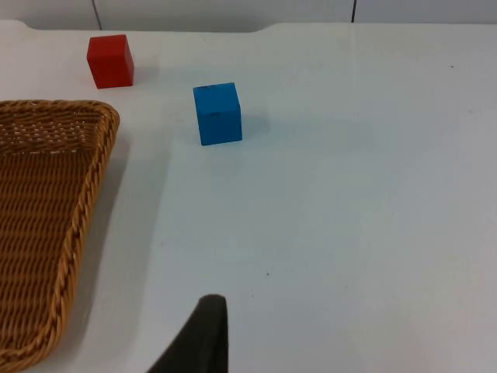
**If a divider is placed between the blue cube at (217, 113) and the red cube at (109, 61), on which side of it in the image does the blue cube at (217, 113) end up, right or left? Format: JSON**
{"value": "right"}

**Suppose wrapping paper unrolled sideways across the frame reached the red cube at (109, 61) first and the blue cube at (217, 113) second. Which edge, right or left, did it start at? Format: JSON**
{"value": "left"}

